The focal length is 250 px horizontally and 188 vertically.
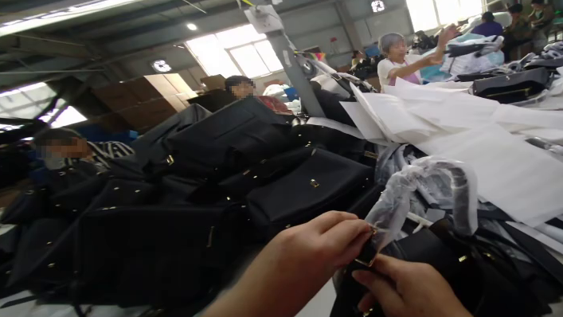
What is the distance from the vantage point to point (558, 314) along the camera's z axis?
249 mm

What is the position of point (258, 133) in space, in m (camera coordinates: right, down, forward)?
(-0.055, -0.090, 0.722)

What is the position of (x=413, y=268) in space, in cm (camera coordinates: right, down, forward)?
(12.5, 14.2, 22.2)

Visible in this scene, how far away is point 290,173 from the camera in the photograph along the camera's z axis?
2.120 ft

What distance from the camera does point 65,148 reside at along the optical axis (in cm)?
262.9

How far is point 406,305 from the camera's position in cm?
20.9

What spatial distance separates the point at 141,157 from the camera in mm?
1011

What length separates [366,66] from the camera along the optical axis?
4137 millimetres

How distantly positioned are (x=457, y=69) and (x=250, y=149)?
1.876m

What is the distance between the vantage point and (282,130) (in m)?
0.741

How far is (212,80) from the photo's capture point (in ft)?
24.823

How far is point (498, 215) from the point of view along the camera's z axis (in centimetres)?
39.6

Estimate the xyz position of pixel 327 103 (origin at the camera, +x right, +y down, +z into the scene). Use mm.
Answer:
(169, -274, 910)
